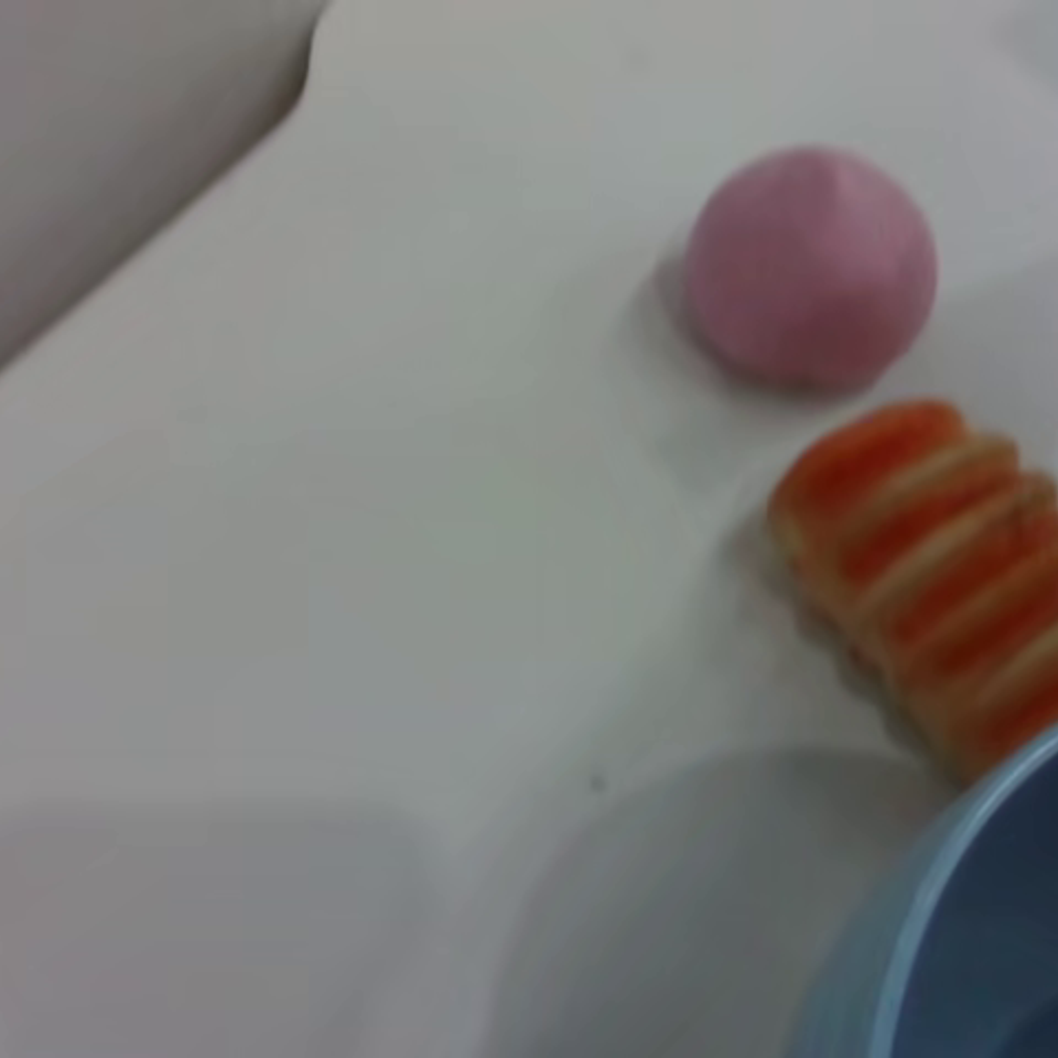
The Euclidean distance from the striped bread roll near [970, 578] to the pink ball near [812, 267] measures 9 cm.
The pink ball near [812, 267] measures 6 cm across.
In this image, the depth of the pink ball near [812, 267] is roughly 34 cm.
